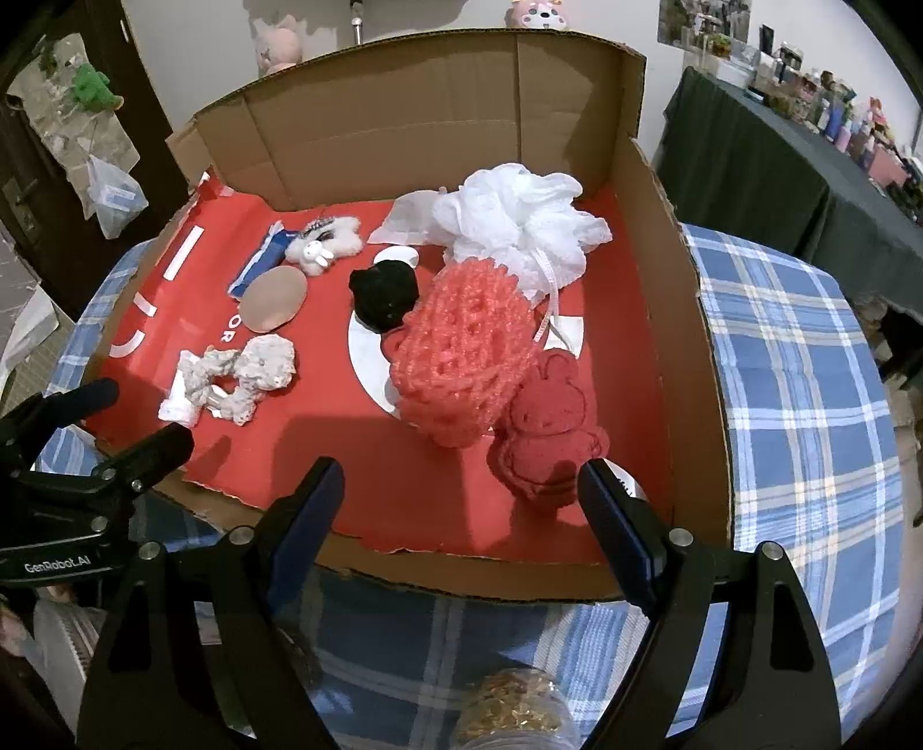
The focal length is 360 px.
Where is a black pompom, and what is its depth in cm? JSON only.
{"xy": [386, 292], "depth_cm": 18.5}
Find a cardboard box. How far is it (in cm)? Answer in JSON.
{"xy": [379, 120], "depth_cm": 21.5}
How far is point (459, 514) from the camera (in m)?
0.151
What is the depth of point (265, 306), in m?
0.217
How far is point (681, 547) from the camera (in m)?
0.063
